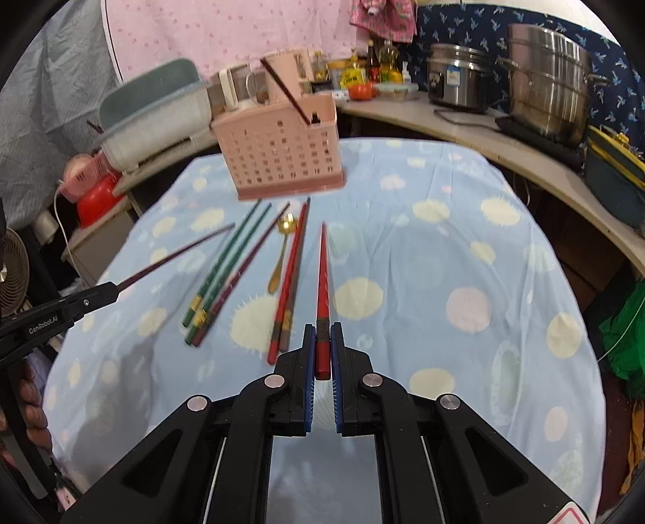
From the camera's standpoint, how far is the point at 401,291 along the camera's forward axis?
0.230 metres

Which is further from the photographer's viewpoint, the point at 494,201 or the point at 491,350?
the point at 494,201

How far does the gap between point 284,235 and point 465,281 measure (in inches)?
8.71

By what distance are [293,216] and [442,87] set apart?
0.784m

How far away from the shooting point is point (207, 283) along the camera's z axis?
0.900 ft

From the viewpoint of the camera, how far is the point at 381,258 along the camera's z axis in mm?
262

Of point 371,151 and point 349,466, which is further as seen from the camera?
point 371,151

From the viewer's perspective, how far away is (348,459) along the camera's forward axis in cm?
13.7

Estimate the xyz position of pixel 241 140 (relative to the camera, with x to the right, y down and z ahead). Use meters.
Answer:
(-0.124, -0.196, 0.325)

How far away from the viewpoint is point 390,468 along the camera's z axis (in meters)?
0.042

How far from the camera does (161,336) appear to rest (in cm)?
22.8

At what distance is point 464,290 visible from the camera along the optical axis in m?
0.216

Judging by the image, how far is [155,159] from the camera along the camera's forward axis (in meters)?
0.606

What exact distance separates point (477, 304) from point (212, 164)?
24.84 inches

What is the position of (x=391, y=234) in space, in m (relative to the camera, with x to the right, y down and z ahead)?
(0.079, -0.043, 0.283)

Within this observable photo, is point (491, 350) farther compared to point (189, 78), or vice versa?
point (189, 78)

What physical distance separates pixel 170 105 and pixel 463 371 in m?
0.897

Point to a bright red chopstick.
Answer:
(322, 274)
